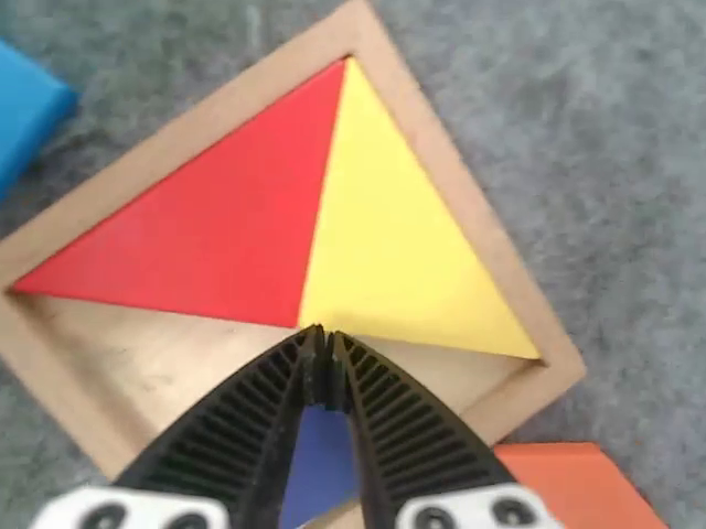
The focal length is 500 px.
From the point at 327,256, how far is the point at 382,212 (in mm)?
18

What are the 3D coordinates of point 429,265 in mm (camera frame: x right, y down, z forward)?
(18, 0, 133)

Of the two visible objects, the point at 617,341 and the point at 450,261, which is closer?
the point at 450,261

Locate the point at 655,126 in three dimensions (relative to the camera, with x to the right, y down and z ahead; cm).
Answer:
(8.6, -4.1, 14.7)

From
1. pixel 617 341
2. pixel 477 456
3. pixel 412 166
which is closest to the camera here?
pixel 477 456

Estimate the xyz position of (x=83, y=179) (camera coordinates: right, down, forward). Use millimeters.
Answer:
(-71, -22, 126)

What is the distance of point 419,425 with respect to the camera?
9.1 cm

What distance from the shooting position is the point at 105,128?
0.125 meters

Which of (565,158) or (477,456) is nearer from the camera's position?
(477,456)

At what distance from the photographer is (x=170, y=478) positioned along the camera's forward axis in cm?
7.8

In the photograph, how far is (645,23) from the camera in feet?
0.465

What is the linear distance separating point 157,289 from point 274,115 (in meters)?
0.052

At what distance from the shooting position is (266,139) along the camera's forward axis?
12.3 cm

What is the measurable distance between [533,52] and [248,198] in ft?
0.288

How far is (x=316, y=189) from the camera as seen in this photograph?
126 mm

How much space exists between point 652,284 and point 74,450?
175mm

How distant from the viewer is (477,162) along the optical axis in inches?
5.54

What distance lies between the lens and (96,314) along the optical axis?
0.425 feet

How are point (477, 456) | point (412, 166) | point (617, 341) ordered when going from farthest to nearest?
point (617, 341) → point (412, 166) → point (477, 456)

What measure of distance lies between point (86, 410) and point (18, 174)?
6.0 centimetres

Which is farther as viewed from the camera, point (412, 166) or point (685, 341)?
point (685, 341)

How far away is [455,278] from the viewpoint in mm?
134

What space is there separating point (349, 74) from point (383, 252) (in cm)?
4.5
